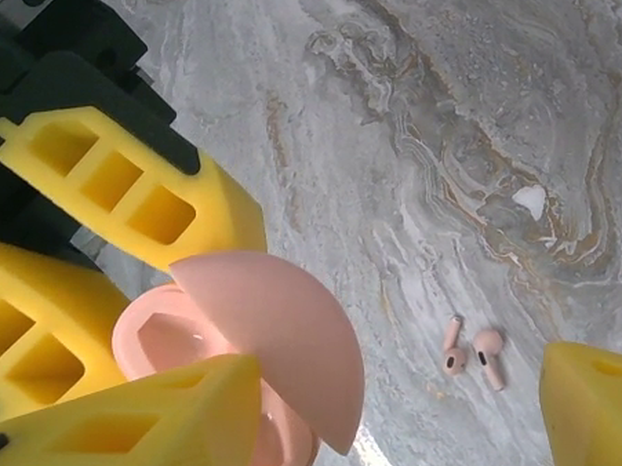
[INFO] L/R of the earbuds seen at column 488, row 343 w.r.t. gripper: right
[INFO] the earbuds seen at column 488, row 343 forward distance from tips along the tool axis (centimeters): 16.0
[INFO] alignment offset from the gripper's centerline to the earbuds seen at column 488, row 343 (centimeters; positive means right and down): [5.3, 15.0]
